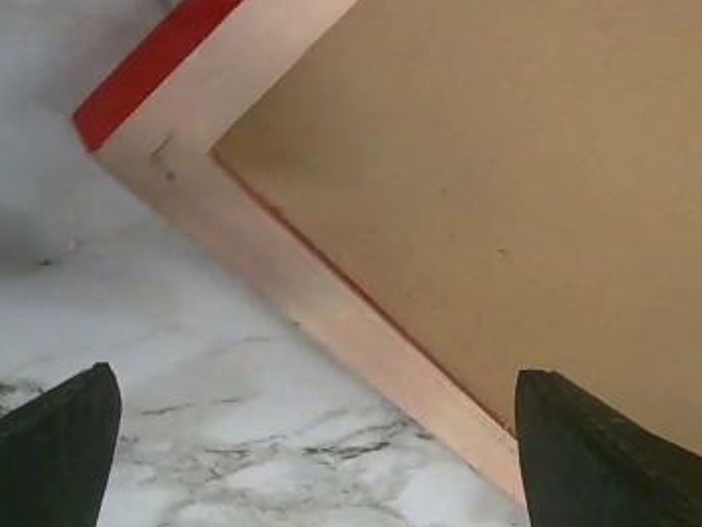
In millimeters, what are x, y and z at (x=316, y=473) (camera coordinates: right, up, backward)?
(-11, -66, -243)

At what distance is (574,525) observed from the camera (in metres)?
0.114

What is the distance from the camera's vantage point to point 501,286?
0.728 feet

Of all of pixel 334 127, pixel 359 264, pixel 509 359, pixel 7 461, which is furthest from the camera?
pixel 509 359

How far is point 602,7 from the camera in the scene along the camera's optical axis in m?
0.189

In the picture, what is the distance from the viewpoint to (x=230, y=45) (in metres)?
0.142

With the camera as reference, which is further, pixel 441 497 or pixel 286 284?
pixel 441 497

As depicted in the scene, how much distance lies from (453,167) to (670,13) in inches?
2.71

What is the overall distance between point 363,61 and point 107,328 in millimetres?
84

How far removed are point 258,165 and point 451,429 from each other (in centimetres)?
10.7

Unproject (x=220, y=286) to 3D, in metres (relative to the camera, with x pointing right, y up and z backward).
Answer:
(-0.032, -0.006, -0.192)

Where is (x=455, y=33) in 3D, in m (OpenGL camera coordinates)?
(0.023, 0.050, -0.174)

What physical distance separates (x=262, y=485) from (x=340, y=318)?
75 millimetres

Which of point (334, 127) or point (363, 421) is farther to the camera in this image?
point (363, 421)

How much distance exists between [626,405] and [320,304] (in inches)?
6.07

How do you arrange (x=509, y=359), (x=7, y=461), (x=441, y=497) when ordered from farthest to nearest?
(x=441, y=497) → (x=509, y=359) → (x=7, y=461)

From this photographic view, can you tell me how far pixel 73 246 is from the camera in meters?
0.169

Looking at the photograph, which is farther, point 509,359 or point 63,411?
point 509,359

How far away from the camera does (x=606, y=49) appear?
195mm

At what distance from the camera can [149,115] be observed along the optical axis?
0.466 ft

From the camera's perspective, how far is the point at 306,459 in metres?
0.238

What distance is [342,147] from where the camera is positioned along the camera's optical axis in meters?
0.175

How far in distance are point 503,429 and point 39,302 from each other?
0.144m
